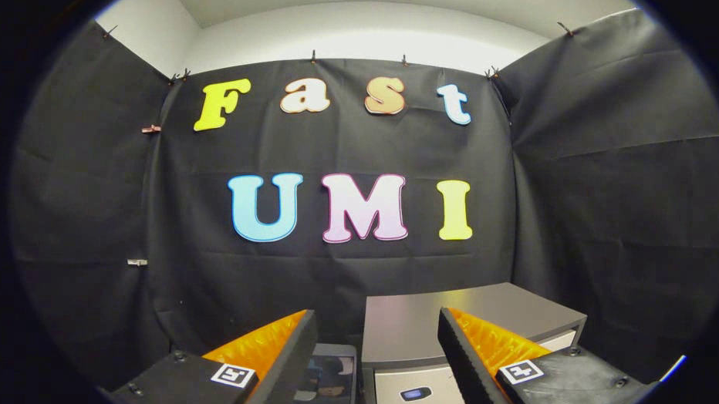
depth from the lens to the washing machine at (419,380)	0.278 metres
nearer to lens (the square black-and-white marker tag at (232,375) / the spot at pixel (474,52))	the square black-and-white marker tag at (232,375)
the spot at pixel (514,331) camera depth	0.297 metres
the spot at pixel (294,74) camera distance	1.139 metres
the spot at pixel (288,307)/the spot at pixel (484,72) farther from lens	the spot at pixel (484,72)
